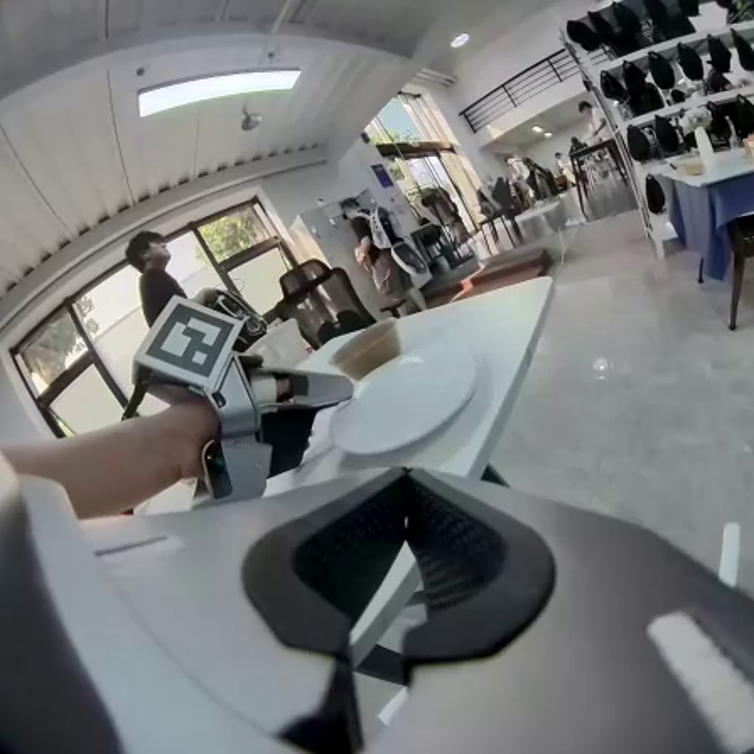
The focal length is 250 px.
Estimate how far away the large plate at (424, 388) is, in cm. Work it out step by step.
Physical size ≈ 16.0 cm
Opposite edges: (333, 440), (475, 361)
Size in pixels = √((475 − 333)² + (440 − 361)²) = 162 px
Distance from the camera = focal length × physical size ÷ size in pixels = 250 × 16.0 ÷ 162 = 24.7 cm
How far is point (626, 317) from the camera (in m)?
1.210
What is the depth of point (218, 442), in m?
0.158
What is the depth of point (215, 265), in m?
2.536
